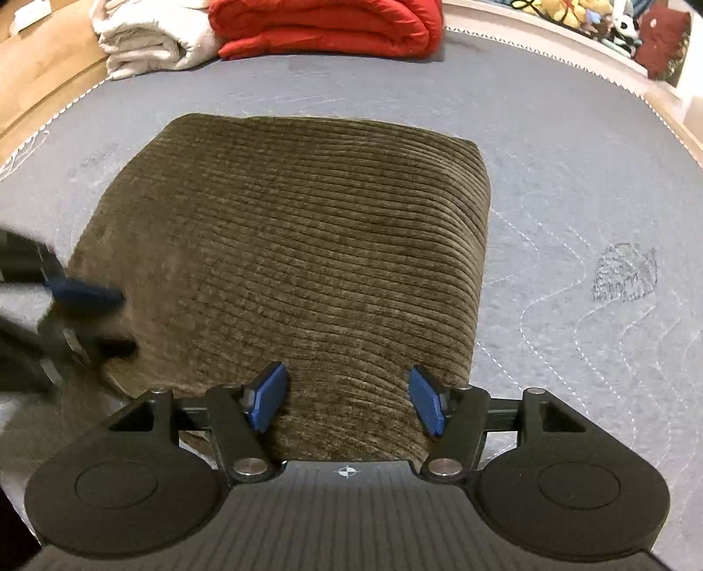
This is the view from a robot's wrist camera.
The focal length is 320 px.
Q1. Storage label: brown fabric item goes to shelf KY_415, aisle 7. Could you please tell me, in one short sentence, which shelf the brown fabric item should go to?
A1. The brown fabric item should go to shelf KY_415.

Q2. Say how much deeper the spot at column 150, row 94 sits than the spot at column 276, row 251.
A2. 44.6 centimetres farther.

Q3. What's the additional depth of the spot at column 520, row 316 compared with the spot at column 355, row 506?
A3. About 20.3 centimetres.

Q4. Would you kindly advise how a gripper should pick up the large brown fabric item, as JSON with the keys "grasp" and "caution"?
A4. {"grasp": "pinch a good amount of fabric along one edge and lift slowly", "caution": "avoid also catching the grey cover underneath"}

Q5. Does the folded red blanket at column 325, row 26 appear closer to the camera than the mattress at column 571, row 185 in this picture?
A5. No

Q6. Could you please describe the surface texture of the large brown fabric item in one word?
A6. Ribbed

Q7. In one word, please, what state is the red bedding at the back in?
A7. Folded

